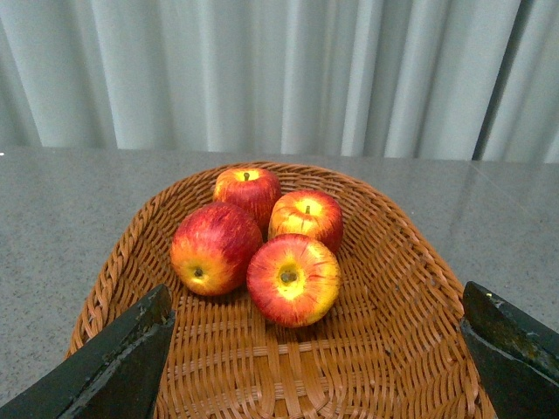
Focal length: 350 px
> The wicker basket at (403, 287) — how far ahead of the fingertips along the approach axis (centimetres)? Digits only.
12.8
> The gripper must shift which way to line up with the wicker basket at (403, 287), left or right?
right
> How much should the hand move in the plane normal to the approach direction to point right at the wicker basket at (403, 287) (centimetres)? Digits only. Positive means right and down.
(8.7, 11.5)
